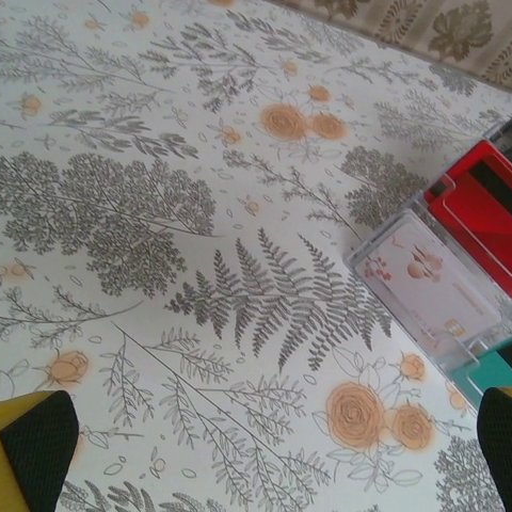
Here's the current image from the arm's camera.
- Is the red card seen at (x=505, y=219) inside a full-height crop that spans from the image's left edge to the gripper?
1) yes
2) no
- 2
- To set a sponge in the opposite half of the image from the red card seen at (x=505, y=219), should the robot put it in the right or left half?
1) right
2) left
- 2
